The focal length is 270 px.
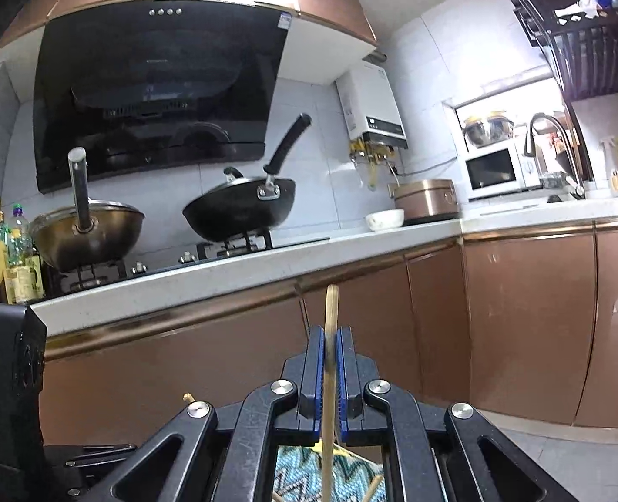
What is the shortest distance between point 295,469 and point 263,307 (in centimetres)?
27.4

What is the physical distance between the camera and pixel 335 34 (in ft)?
2.73

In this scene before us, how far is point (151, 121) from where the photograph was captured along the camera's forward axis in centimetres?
68.7

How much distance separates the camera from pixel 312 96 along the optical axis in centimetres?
122.4

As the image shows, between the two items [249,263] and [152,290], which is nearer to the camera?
[152,290]

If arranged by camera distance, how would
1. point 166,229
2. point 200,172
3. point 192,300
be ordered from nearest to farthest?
point 192,300 < point 166,229 < point 200,172

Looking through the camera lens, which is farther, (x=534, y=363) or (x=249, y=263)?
(x=534, y=363)

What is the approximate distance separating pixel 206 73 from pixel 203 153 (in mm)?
298

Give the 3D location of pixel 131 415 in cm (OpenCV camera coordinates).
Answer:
(-26.4, 23.0, 27.0)

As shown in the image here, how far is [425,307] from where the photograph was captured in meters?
0.63

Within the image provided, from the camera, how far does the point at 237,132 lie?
2.912ft

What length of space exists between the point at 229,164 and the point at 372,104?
80.6 centimetres

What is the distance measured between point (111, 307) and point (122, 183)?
70.0 cm

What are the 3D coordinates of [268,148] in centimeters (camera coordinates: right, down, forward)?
(-17.7, -43.5, 107.8)

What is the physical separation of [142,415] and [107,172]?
779 millimetres

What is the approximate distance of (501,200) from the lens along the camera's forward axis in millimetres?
1041

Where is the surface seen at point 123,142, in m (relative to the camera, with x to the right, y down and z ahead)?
(-0.613, -0.361, 0.672)

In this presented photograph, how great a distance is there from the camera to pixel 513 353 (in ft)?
2.04

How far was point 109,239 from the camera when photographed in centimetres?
46.2

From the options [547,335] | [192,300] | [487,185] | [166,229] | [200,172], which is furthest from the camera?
[487,185]

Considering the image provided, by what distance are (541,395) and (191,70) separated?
4.912 ft

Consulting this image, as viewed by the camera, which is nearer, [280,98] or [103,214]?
[103,214]

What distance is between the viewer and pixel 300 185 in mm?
1143
